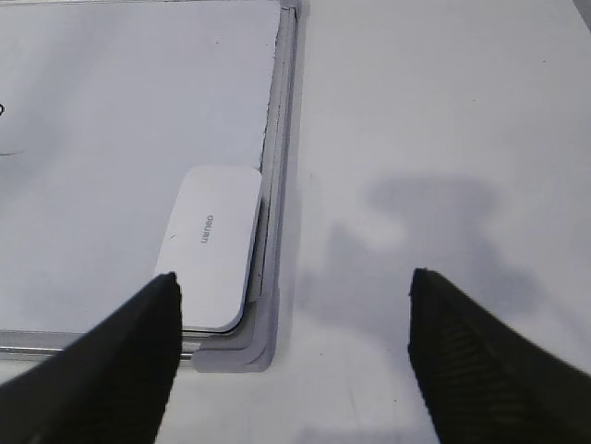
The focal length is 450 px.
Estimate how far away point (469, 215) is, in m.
0.367
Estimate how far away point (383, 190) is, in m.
0.387
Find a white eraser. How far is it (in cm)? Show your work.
Pixel: (208, 240)
Opposite edges: (163, 240), (251, 253)
Apparent size = sqrt((251 - 163)^2 + (253 - 240)^2) = 89 px
Real size: about 6.3 cm
Distance from the camera = focal length * real size / apparent size = 450 * 6.3 / 89 = 31.9 cm
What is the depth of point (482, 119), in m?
0.427
